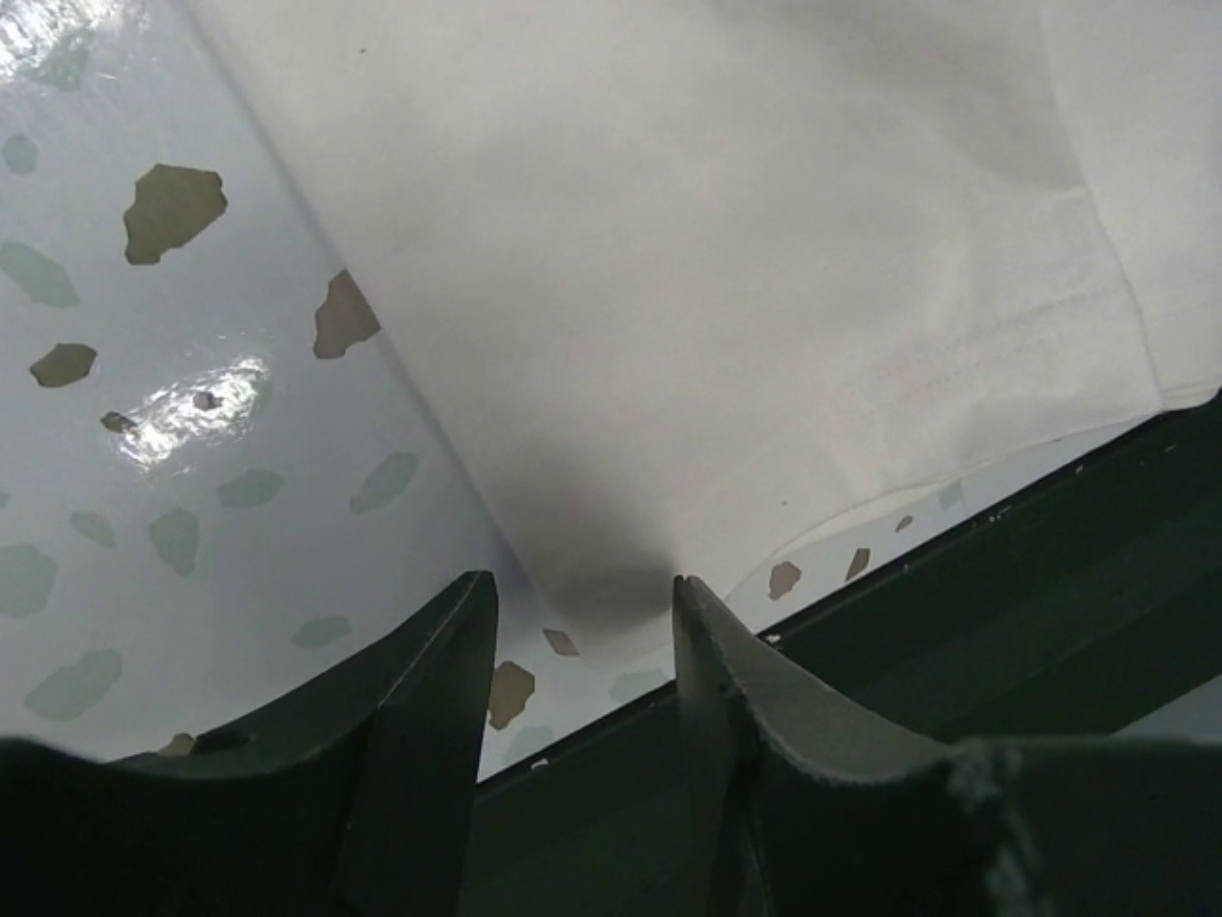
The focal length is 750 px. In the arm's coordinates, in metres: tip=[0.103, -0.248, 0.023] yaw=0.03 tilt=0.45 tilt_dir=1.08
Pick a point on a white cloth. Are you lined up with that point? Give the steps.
White cloth: at (722, 276)
Going straight down, the gripper lands at: (567, 545)
Gap right in the picture: about 0.032 m
Gap up in the picture: about 0.057 m
Picture right, in the arm's axes = (cos(yaw), sin(yaw)) = (cos(0.03), sin(0.03)) = (1.000, 0.030)
Picture up, in the arm's axes = (-sin(yaw), cos(yaw)) = (-0.030, 1.000)
Move = gap right * picture right + gap up * picture up = 0.032 * (1.000, 0.030) + 0.057 * (-0.030, 1.000) = (0.030, 0.058) m
Target = tip + move = (0.103, -0.248) + (0.030, 0.058) = (0.133, -0.190) m
Distance to move = sqrt(0.030^2 + 0.058^2) = 0.065 m
Lined up (within 0.02 m)? 0.065 >= 0.02, so no
